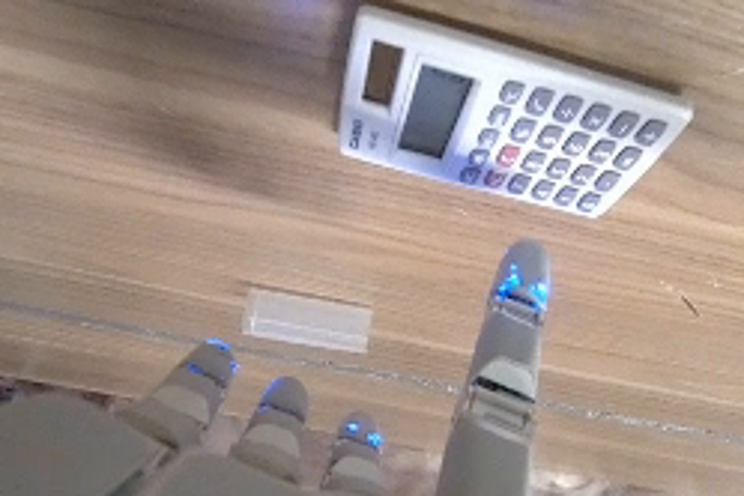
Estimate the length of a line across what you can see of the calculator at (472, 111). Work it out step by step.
Real size ≈ 8.3 cm
Endpoints: (343, 76), (652, 160)
Apparent size = √((652 − 343)² + (160 − 76)²) = 320 px
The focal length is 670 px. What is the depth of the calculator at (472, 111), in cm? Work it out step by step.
Depth = focal length × real size / apparent size = 670 × 8.3 / 320 = 17.4 cm
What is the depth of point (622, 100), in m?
0.159
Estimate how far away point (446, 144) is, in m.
0.183
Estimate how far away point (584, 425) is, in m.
0.502
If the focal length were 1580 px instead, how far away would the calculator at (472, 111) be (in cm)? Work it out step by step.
Depth = focal length × real size / apparent size = 1580 × 8.3 / 320 = 41.0 cm
